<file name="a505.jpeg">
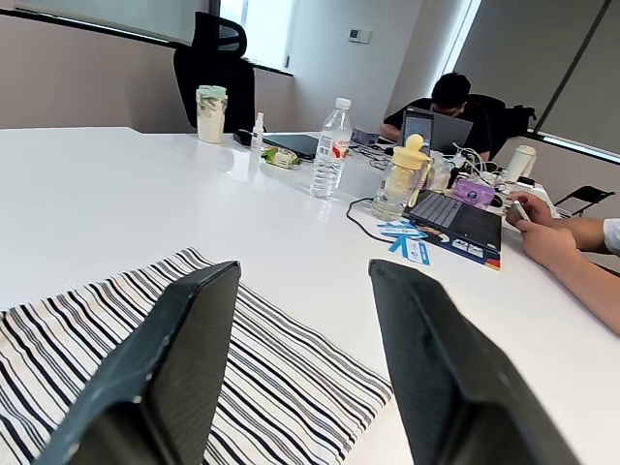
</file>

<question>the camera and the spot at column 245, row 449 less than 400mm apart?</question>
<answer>Yes.</answer>
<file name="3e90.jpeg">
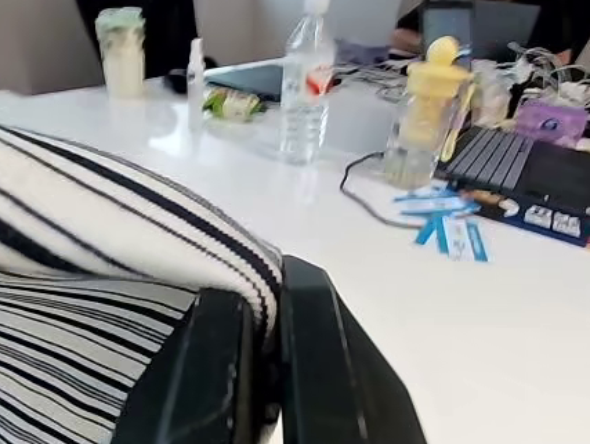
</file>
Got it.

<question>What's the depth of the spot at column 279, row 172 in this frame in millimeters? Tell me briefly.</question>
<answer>Around 596mm.</answer>
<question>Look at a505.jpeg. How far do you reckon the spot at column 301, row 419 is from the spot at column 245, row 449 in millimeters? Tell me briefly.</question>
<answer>Straight line: 47mm.</answer>
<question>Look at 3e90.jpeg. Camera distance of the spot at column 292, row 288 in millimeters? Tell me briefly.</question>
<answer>Somewhere near 78mm.</answer>
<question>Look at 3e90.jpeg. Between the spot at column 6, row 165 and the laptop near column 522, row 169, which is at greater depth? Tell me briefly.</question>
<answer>Probably the laptop near column 522, row 169.</answer>
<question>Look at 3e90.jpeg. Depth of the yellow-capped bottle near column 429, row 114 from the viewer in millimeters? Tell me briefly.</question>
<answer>Close to 545mm.</answer>
